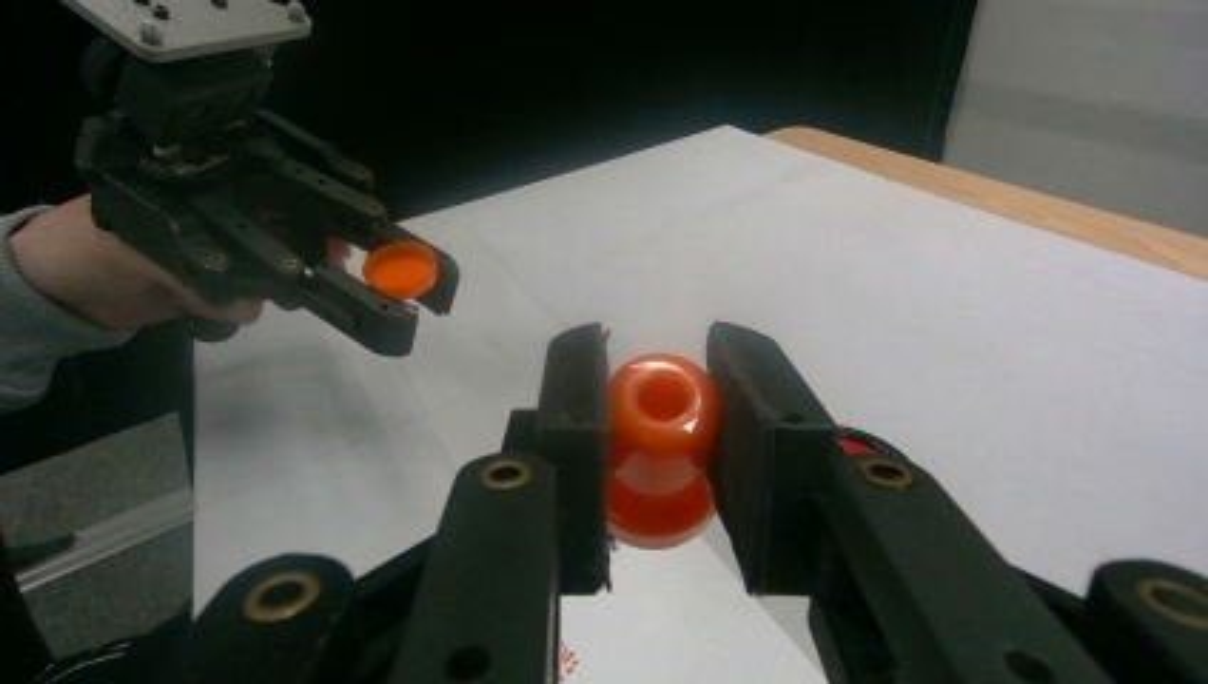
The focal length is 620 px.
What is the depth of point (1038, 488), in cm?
23.7
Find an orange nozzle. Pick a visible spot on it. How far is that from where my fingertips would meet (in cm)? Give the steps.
Where the fingertips would meet: pixel (652, 377), depth ~ 11.2 cm
Orange nozzle: pixel (400, 263), depth ~ 22.6 cm
Forward = object depth - fingertip depth = 22.6 - 11.2 = 11.4 cm
Right of the fingertips ~ -8.3 cm
Down from the fingertips ~ -3.5 cm
Straight-line distance = sqrt(forward**2 + right**2 + down**2) = sqrt(11.4**2 + (-8.3)**2 + (-3.5)**2) = 14.5 cm
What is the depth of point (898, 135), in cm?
134.0
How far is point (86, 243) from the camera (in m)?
0.23
